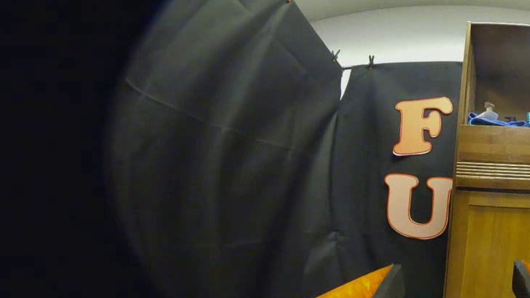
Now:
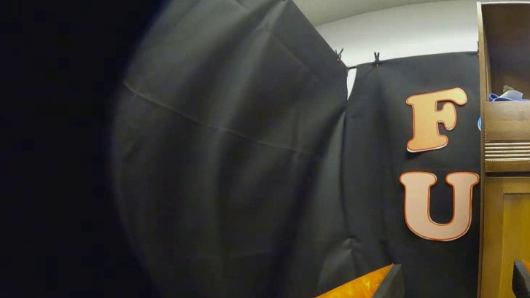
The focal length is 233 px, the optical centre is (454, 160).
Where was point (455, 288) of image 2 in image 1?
[425, 282]
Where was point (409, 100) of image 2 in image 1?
[398, 105]
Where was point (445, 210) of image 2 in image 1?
[424, 211]
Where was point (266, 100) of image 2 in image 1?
[266, 101]
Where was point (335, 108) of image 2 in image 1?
[328, 108]
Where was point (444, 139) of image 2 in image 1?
[428, 145]
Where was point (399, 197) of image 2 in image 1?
[383, 197]
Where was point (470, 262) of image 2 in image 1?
[439, 259]
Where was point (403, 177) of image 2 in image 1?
[388, 178]
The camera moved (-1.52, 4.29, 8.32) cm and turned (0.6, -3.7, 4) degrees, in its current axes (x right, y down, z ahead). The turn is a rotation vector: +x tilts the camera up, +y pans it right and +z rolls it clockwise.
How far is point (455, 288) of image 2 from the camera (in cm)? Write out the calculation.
In image 1: (425, 282)
Lens distortion: too large to triangulate
Depth: about 86.1 cm
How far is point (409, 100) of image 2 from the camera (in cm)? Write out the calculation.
In image 1: (398, 105)
Lens distortion: too large to triangulate
Depth: about 105.2 cm
